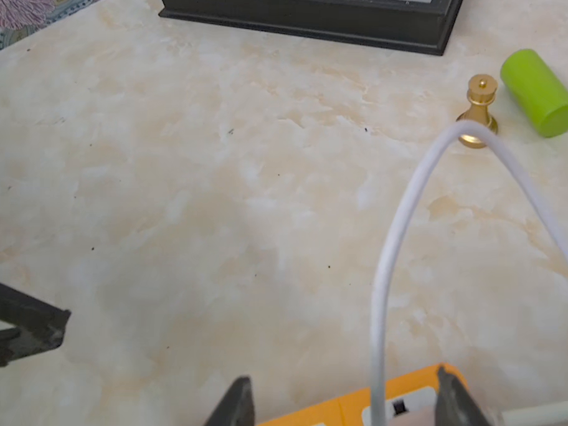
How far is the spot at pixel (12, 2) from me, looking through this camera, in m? The spot at pixel (12, 2) sits about 0.539 metres away.
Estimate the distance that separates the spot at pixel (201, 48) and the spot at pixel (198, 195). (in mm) Just about 173 millimetres.
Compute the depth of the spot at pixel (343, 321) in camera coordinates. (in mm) 242 millimetres from the camera.
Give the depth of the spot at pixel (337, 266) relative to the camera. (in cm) The camera is 25.9 centimetres from the spot at pixel (337, 266).
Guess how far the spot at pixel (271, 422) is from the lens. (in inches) Somewhere near 7.7 inches.
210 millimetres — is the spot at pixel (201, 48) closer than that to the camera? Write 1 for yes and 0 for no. 0
